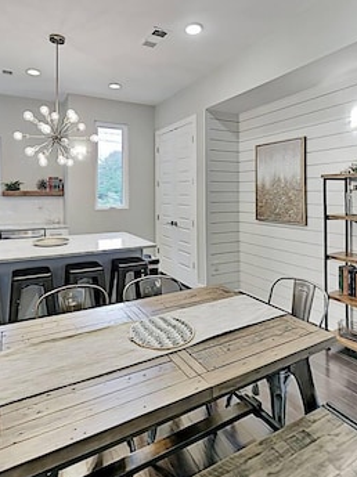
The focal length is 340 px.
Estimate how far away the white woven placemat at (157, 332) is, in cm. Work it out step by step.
Edge pixels: (128, 332), (194, 332)
Physical size ≈ 33.5 cm
Size in the image = 194 - 128 = 66 px
Distance from the camera = focal length · physical size / size in the image = 340 · 33.5 / 66 = 172.6 cm
